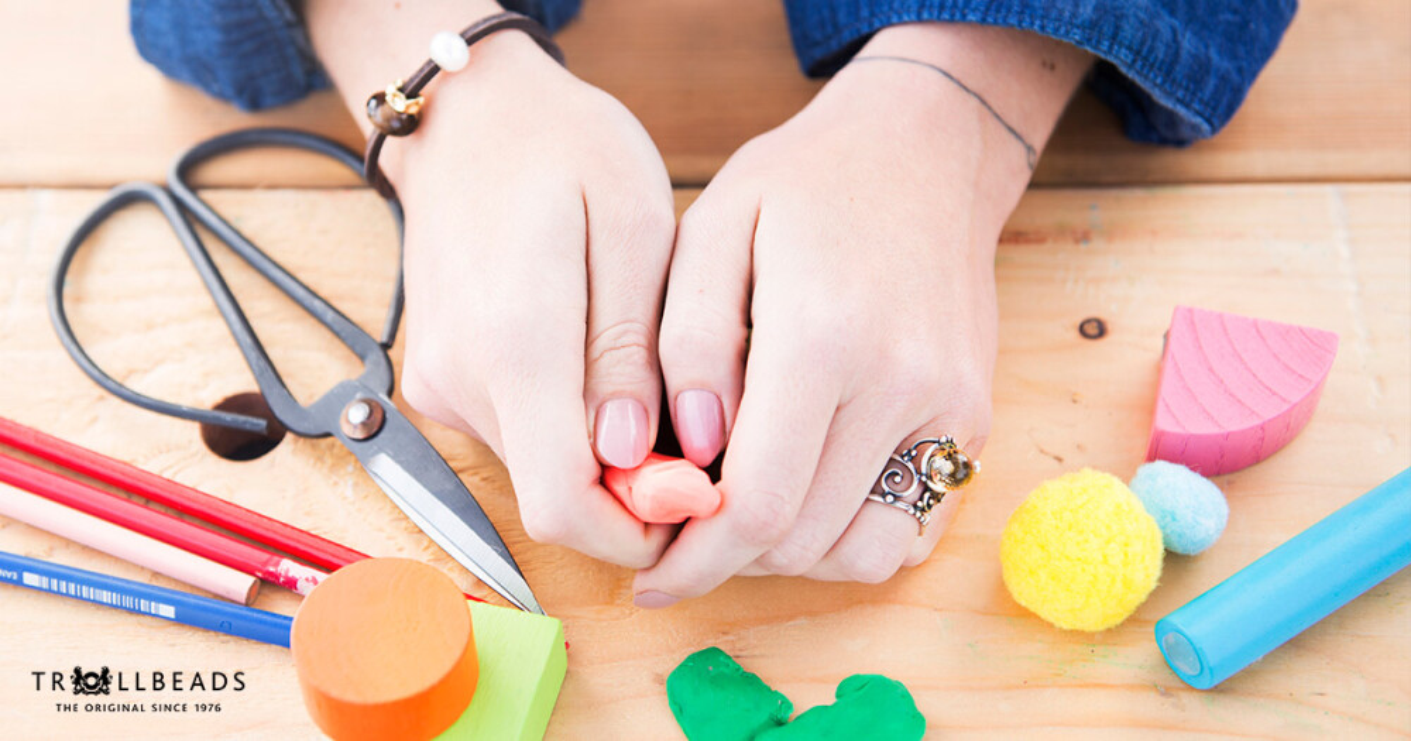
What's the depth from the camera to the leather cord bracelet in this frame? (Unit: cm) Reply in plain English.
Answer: The leather cord bracelet sits about 39.2 centimeters away.
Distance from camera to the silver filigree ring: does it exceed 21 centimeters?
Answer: Yes.
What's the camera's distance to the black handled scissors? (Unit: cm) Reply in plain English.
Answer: That's 39.9 centimeters.
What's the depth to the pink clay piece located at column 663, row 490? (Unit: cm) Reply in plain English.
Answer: It's about 33.3 centimeters away.
